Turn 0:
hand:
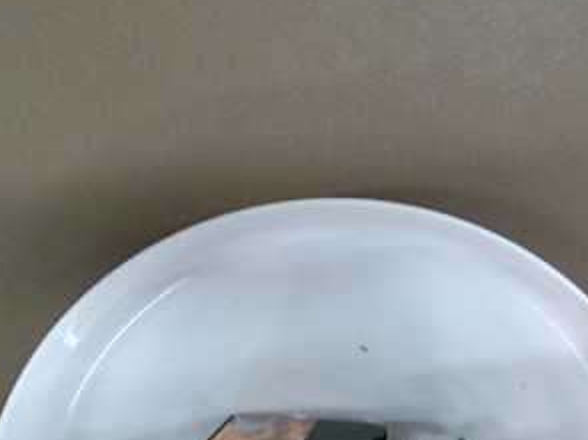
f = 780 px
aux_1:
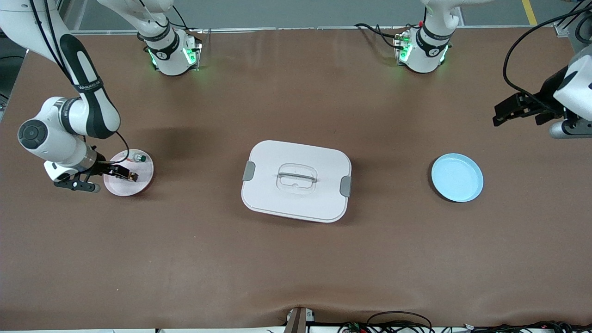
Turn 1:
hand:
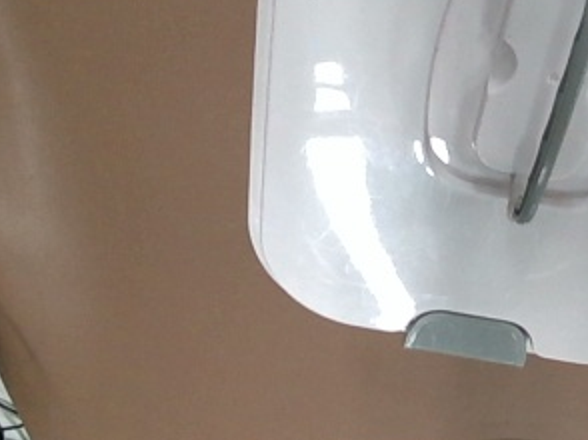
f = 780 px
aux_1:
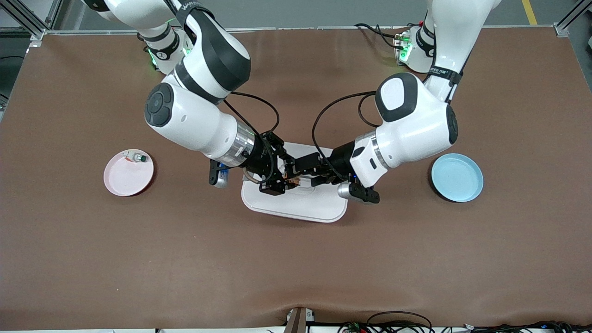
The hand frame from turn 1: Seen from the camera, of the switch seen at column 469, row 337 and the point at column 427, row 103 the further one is the switch seen at column 469, row 337.
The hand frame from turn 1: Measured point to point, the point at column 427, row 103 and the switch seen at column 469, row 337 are 13.4 centimetres apart.
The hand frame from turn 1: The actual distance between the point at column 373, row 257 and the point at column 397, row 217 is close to 2.7 centimetres.
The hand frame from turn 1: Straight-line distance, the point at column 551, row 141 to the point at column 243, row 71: 26.7 centimetres.
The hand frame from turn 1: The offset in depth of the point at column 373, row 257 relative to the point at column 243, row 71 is -13.1 centimetres.
